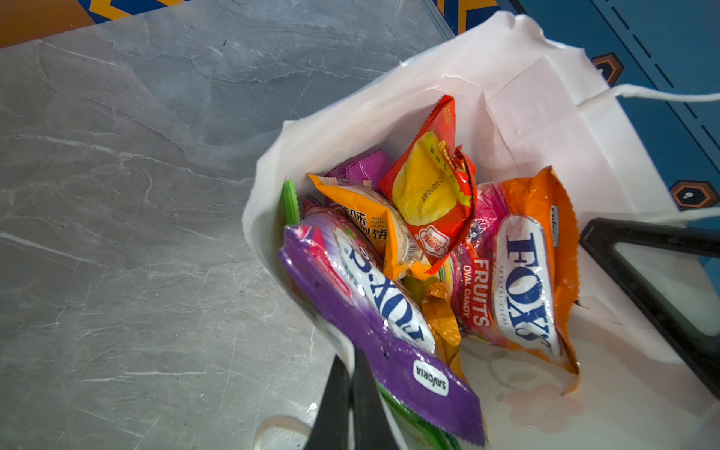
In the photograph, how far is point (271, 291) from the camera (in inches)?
12.80

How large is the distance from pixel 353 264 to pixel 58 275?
1.275 feet

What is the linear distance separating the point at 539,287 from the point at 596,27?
423 mm

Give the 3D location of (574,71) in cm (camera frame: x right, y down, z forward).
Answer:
(11.4, -7.1, 12.8)

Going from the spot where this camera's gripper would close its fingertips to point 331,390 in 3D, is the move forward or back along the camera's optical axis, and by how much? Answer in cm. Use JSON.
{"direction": "back", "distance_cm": 2.3}

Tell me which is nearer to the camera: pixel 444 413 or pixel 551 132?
pixel 444 413

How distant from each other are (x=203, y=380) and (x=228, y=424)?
0.177 feet

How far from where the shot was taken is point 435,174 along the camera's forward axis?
0.507ft

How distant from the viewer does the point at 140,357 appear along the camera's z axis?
0.944 feet

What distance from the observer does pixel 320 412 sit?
6.5 cm

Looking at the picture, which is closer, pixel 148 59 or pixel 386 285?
pixel 386 285

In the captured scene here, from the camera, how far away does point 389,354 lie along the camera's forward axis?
0.367 feet

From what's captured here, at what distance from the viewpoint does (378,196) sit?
0.17m

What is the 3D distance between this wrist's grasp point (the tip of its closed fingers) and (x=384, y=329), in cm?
2.7

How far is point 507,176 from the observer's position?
0.18 m

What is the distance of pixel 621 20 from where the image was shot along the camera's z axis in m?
0.33

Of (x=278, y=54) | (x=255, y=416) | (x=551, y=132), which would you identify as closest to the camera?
(x=551, y=132)

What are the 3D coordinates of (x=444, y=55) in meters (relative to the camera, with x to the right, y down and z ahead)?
(0.048, -0.079, 0.129)

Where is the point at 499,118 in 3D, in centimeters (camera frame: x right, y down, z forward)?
(9.7, -6.3, 16.4)

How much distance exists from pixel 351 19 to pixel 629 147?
0.46m

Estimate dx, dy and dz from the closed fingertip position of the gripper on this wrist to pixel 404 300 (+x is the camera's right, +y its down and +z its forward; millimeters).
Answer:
(29, -12, 39)

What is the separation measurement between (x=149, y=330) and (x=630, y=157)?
440mm

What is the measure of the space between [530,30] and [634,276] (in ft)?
0.41

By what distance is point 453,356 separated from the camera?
0.547 ft

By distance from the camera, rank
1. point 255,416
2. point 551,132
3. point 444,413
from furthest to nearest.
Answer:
point 255,416, point 551,132, point 444,413

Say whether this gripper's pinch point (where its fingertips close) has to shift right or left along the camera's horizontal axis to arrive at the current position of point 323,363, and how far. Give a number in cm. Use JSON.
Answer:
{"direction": "left", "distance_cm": 3.4}

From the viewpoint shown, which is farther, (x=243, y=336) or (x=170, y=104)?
(x=170, y=104)
